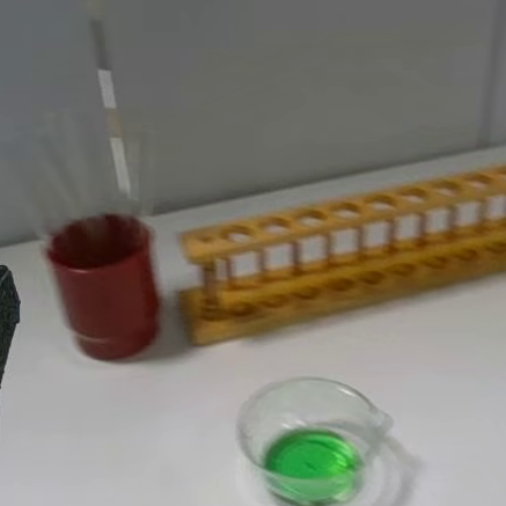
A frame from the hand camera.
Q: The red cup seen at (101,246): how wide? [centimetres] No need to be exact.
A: 7 cm.
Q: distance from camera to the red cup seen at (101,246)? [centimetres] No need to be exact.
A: 57 cm.
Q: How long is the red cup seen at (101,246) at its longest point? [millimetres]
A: 108 mm.
